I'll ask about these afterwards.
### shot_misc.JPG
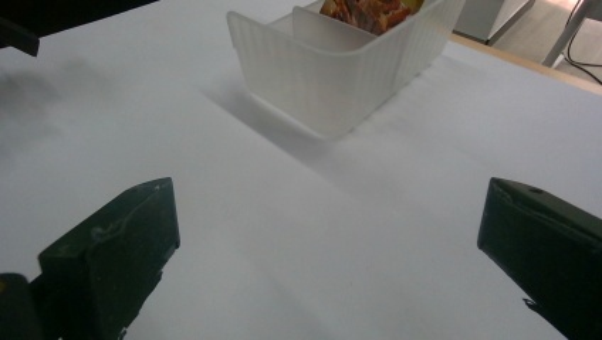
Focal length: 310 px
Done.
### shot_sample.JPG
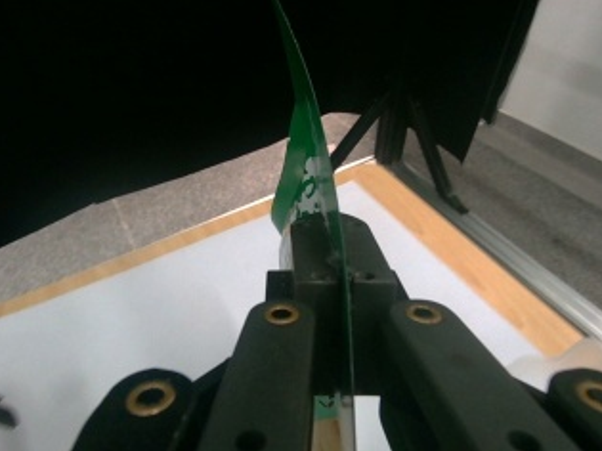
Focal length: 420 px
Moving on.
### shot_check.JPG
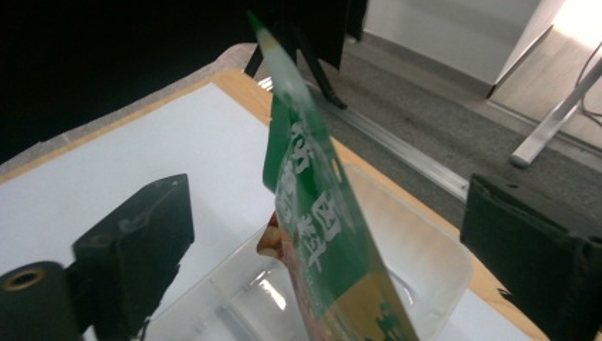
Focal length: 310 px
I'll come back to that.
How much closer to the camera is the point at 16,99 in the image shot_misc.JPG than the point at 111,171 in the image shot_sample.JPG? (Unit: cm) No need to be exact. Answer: 83
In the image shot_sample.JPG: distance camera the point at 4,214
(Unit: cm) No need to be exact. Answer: 106
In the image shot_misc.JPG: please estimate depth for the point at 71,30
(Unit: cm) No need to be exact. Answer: 43
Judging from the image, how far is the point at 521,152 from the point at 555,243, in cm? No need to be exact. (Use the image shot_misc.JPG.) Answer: 26
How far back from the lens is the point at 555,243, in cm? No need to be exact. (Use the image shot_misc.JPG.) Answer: 6
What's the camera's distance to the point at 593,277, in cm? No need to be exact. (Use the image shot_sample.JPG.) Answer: 123
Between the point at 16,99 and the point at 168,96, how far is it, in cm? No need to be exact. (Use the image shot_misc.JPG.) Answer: 17
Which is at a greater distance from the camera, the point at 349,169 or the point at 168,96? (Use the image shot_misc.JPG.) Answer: point at 168,96
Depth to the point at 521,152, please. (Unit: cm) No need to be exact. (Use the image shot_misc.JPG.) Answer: 28
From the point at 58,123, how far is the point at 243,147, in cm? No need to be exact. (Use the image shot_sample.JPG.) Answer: 57
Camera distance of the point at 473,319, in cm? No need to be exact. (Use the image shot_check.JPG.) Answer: 27
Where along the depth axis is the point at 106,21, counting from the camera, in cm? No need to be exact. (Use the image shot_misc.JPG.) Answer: 45
